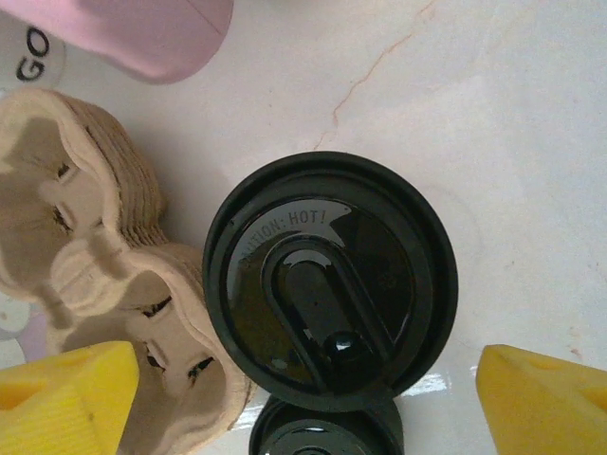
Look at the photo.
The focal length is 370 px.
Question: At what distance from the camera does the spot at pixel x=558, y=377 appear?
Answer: 7.2 cm

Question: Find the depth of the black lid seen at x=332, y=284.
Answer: 11.1 cm

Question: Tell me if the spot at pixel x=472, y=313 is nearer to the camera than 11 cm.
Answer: no

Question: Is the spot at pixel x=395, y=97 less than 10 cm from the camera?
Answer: no

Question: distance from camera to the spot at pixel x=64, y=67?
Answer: 27.6 cm

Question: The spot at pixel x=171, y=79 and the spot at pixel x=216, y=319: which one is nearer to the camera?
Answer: the spot at pixel x=216, y=319

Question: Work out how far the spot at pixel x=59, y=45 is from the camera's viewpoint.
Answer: 26.9 cm

